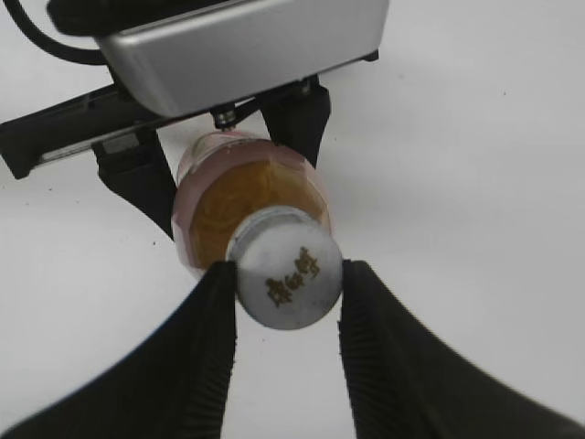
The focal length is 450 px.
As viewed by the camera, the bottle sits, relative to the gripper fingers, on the left.
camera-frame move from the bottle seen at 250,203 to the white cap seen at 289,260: 0.4 inches right, 0.5 inches down and 1.0 inches back
